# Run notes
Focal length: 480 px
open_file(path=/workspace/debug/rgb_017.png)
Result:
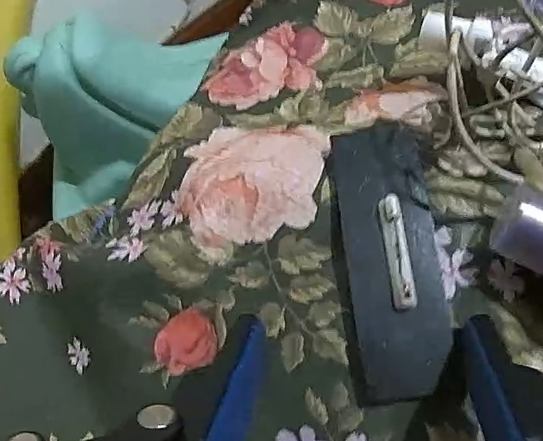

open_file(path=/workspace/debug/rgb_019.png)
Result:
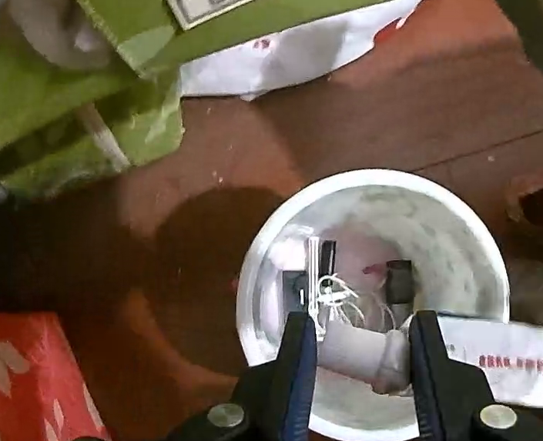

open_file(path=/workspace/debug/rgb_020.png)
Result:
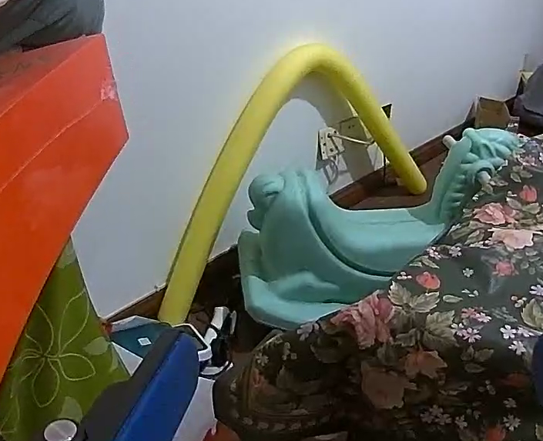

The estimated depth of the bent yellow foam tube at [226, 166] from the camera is 96.6 centimeters.
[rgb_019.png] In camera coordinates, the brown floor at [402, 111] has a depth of 52.1 centimeters.
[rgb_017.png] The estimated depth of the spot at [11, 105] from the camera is 62.4 centimeters.
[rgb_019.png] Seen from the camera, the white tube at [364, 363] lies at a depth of 10.8 centimeters.
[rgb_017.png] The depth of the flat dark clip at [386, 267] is 11.9 centimeters.
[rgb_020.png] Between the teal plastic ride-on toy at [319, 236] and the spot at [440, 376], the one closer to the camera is the spot at [440, 376].
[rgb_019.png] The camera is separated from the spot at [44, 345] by 41.1 centimeters.
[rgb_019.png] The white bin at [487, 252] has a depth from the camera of 30.0 centimeters.
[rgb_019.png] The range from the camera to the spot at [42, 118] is 19.5 centimeters.
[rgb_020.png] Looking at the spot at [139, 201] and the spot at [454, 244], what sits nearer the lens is the spot at [454, 244].
